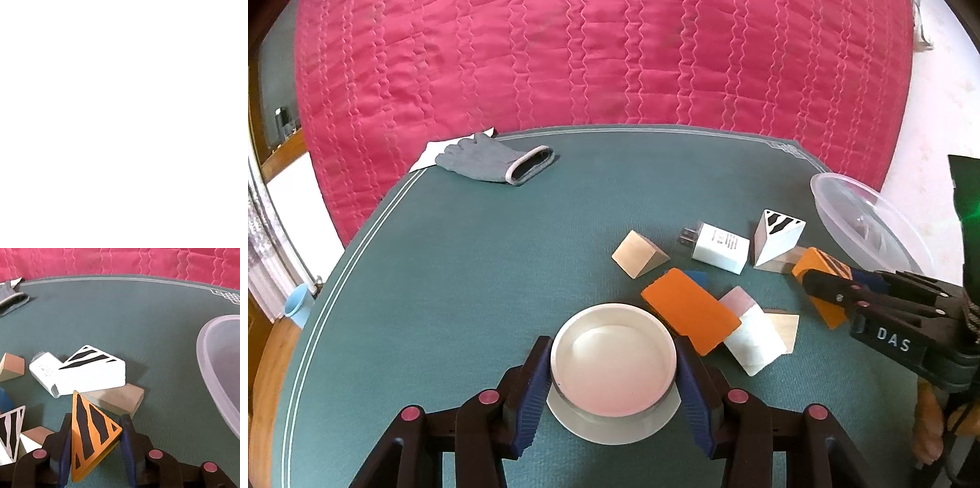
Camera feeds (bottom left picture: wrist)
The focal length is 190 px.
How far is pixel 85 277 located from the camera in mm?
431

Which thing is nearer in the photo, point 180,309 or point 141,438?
point 141,438

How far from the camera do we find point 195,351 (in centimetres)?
22.0

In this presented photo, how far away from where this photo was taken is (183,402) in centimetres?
16.8

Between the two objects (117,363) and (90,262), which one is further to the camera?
(90,262)

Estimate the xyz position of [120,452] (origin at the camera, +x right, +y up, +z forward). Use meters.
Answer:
(0.002, -0.066, 0.135)

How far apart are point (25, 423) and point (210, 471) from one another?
6.06 inches

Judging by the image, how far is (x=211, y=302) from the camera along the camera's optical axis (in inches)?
12.82

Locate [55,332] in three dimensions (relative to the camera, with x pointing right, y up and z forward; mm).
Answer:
(-92, 52, 253)

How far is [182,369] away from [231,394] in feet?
0.20

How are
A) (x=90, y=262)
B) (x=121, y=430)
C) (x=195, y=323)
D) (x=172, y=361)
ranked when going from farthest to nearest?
(x=90, y=262) → (x=195, y=323) → (x=172, y=361) → (x=121, y=430)

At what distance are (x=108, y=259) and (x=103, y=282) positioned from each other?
0.301 ft

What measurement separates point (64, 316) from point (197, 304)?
0.24 m

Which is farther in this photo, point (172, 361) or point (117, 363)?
point (172, 361)

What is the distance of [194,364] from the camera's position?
8.00 inches

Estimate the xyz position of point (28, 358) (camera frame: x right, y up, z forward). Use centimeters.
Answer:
(-11.6, 1.3, 21.5)

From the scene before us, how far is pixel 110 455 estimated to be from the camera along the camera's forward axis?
0.437 feet

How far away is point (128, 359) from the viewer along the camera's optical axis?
0.21 meters

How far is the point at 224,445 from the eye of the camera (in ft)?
0.44

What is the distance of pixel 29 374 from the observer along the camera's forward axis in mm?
195

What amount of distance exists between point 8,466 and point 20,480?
0.02m

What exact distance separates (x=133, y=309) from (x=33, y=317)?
17.2 cm

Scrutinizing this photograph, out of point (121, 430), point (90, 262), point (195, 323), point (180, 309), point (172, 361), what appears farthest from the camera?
point (90, 262)
